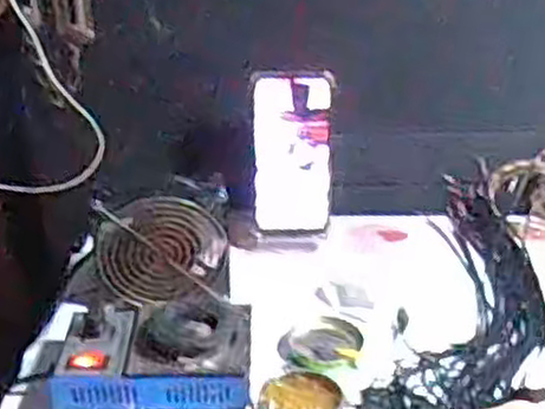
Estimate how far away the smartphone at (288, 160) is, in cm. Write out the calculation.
Edges: (292, 71), (292, 232)
True size parallel to the image plane ~ 15.7 cm
Size in pixels = 232 - 71 = 161 px
Focal length ~ 850 px
Distance from the camera = focal length * true size / size in pixels = 850 * 15.7 / 161 = 82.9 cm
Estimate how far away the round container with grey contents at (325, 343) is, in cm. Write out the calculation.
Edges: (277, 344), (363, 344)
True size parallel to the image plane ~ 7.2 cm
Size in pixels = 363 - 277 = 86 px
Distance from the camera = focal length * true size / size in pixels = 850 * 7.2 / 86 = 71.2 cm
